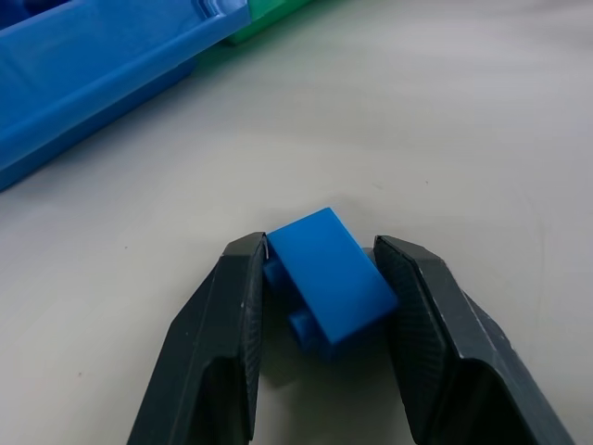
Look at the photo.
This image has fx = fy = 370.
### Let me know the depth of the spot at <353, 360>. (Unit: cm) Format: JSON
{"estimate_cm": 8.0}

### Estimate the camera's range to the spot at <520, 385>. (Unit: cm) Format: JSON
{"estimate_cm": 5.8}

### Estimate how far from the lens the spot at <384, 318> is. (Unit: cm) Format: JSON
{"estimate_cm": 8.2}

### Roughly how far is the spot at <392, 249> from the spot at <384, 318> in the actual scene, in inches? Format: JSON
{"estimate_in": 0.7}

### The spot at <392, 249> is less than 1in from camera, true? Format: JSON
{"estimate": false}

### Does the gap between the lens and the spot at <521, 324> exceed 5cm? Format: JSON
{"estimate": true}

